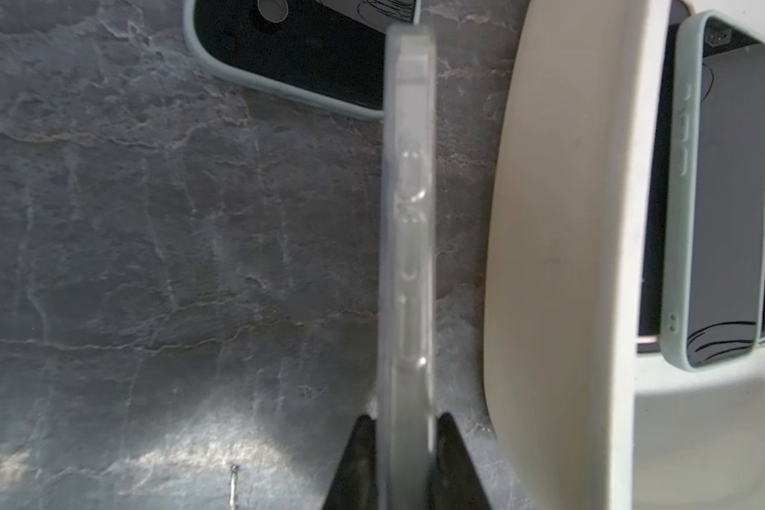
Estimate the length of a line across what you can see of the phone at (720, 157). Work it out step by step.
True size ≈ 14.8 cm
Endpoints: (709, 366), (728, 18)
Size in pixels = √((728 - 709)² + (366 - 18)²) = 349 px
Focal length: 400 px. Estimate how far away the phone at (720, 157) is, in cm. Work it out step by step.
Distance = focal length × true size / size in pixels = 400 × 14.8 / 349 = 17.0 cm
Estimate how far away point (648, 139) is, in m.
0.101
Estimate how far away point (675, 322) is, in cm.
17.3
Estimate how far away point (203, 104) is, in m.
0.123
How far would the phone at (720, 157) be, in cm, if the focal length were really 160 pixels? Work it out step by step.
Distance = focal length × true size / size in pixels = 160 × 14.8 / 349 = 6.8 cm
